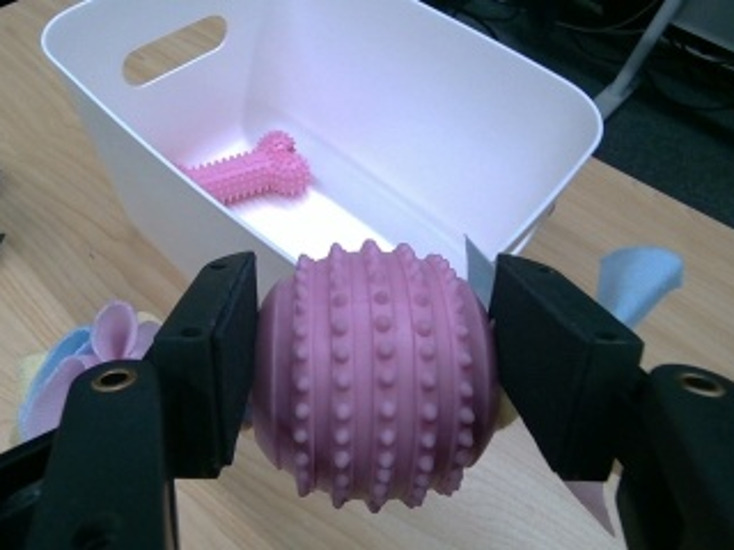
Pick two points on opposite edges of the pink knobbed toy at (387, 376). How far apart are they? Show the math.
Real span: about 4.1 cm
Edge pixels: (258, 364), (498, 388)
Apparent span = sqrt((498 - 258)^2 + (388 - 364)^2) = 241 px
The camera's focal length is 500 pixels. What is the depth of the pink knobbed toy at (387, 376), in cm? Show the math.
Distance from the camera = focal length * real span / apparent span = 500 * 4.1 / 241 = 8.5 cm
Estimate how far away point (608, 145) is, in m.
1.419
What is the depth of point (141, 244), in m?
0.363
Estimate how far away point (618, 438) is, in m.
0.070
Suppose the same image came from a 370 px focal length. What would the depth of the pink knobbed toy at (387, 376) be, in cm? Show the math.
Distance from the camera = focal length * real span / apparent span = 370 * 4.1 / 241 = 6.3 cm
